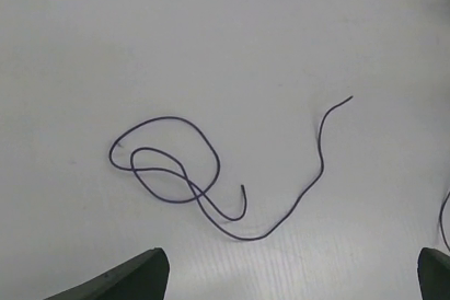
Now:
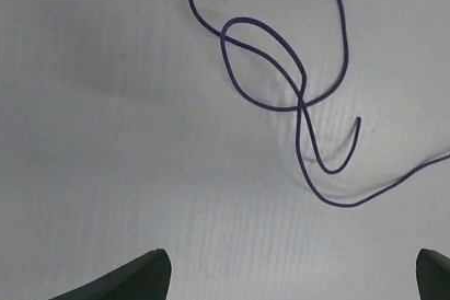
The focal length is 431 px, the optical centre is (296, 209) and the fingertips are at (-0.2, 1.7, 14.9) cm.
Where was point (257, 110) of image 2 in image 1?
[176, 206]
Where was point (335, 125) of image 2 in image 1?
[228, 196]
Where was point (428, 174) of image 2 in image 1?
[307, 199]
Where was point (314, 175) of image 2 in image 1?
[228, 228]
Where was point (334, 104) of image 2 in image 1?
[222, 185]
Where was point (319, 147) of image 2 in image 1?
[223, 211]
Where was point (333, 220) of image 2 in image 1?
[256, 249]
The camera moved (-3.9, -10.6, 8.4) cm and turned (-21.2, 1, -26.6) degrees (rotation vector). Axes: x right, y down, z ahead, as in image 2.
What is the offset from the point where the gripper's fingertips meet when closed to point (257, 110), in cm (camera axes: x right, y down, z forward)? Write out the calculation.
Same point in image 1: (176, 206)
Lens distortion: small
With the camera's turn undone = (176, 206) rotated by (21.2, -1, 26.6) degrees = (210, -20)
Parallax in y = -20 − 110 = -130 px
Pixels from centre = -20 − 209 = -229 px
Depth = (focal length × move down − pixels from centre × move ahead) ÷ parallax = (431 × (-10.6) − (-229) × 8.4) ÷ (-130) = (-4568.6 − (-1923.6)) ÷ (-130) = -2645 ÷ (-130) = 20.3 cm
Right of the camera = (x − centre x) × depth ÷ focal length = (257 − 296) × 20.3 ÷ 431 = -1.8 cm
Down from the camera = (y − centre y) × depth ÷ focal length = (110 − 209) × 20.3 ÷ 431 = -4.7 cm
From the fingertips = (right, down, depth) − fingertips = (-1.8, -4.7, 20.3) − (-0.2, 1.7, 14.9) = (-1.6, -6.4, 5.4) cm
Is that point where the fingertips would close? no
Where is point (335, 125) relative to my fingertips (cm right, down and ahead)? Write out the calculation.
Same point in image 1: (228, 196)
Lens distortion: small
With the camera's turn undone = (228, 196) rotated by (21.2, -1, 26.6) degrees = (267, -3)
Parallax in y = -3 − 125 = -128 px
Pixels from centre = -3 − 209 = -212 px
Depth = (focal length × move down − pixels from centre × move ahead) ÷ parallax = (431 × (-10.6) − (-212) × 8.4) ÷ (-128) = (-4568.6 − (-1780.8)) ÷ (-128) = -2787.8 ÷ (-128) = 21.8 cm
Right of the camera = (x − centre x) × depth ÷ focal length = (335 − 296) × 21.8 ÷ 431 = 2.0 cm
Down from the camera = (y − centre y) × depth ÷ focal length = (125 − 209) × 21.8 ÷ 431 = -4.2 cm
From the fingertips = (right, down, depth) − fingertips = (2.0, -4.2, 21.8) − (-0.2, 1.7, 14.9) = (2.2, -5.9, 6.9) cm
Is that point where the fingertips would close? no
